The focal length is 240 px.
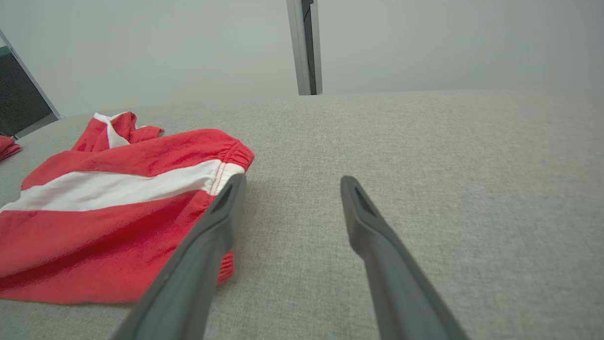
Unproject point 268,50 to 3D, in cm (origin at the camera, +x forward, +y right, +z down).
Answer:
(64.0, -9.1, -32.2)

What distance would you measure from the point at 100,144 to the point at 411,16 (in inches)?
25.11

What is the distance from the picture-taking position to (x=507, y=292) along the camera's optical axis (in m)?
0.13

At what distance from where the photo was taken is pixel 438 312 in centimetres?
5.7

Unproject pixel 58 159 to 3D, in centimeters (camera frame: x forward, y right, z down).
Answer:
(20.2, -21.7, -0.9)

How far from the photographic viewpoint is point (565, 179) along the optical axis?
0.19 m

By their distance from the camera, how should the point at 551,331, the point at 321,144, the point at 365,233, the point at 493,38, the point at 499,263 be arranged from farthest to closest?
the point at 493,38
the point at 321,144
the point at 499,263
the point at 551,331
the point at 365,233

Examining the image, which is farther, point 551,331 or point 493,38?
point 493,38

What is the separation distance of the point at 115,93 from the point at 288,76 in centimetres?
61.3

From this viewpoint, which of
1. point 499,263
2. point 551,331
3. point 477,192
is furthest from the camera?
point 477,192

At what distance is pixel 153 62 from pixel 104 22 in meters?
0.16

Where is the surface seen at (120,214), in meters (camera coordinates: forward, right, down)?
(0.160, -0.125, 0.031)

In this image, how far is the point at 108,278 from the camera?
5.94 inches

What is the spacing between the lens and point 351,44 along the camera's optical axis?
0.60m

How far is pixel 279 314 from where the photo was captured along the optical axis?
13.8cm

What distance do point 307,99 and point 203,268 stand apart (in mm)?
344

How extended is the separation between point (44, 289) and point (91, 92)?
92.4 cm

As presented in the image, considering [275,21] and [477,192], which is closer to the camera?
[477,192]

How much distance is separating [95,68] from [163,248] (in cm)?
91.5

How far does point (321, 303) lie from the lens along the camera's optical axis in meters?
0.14

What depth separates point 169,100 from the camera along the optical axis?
778 millimetres

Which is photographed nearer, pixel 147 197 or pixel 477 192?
pixel 147 197

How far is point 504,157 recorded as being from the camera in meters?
0.22
